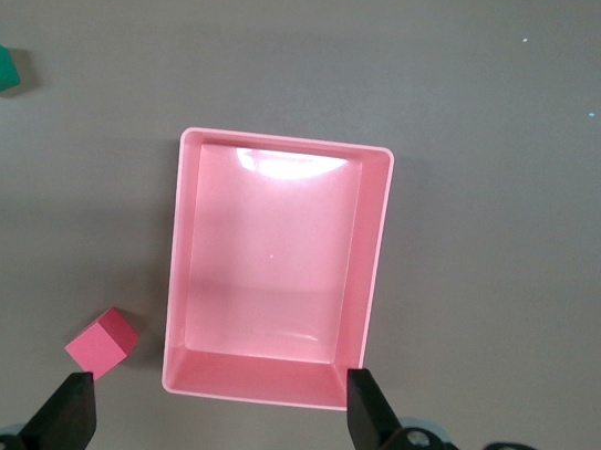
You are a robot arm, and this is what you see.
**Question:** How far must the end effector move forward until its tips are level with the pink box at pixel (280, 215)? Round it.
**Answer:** Around 17 inches to go.

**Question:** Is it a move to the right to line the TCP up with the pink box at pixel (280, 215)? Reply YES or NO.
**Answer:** YES

